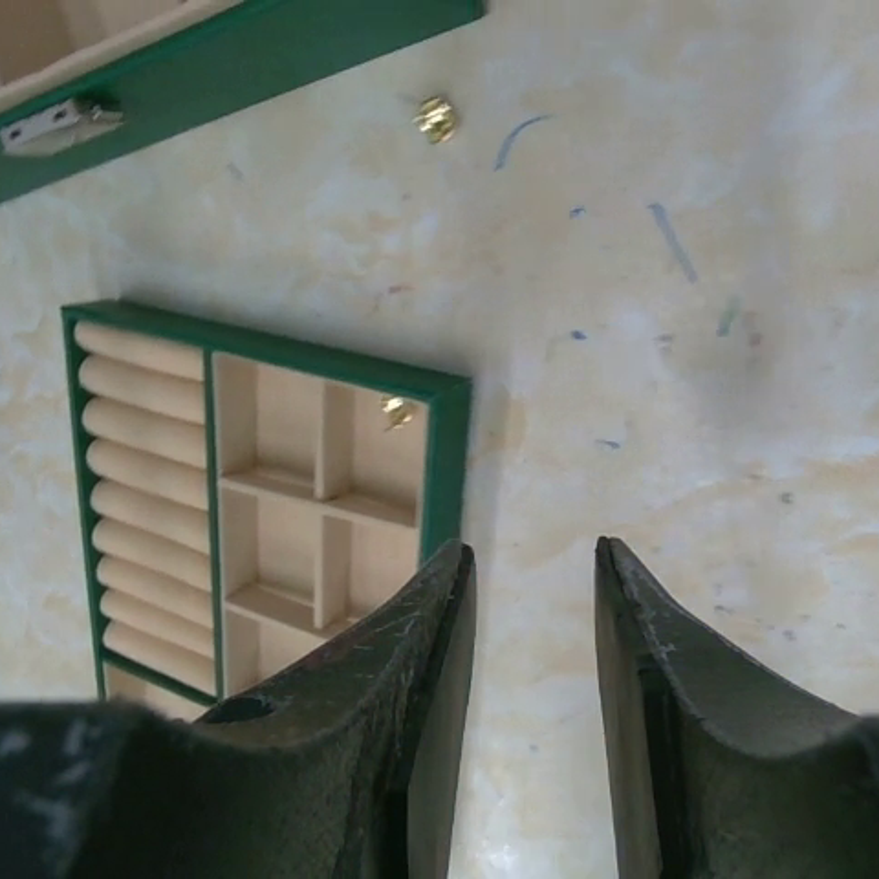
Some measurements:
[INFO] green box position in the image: column 145, row 94
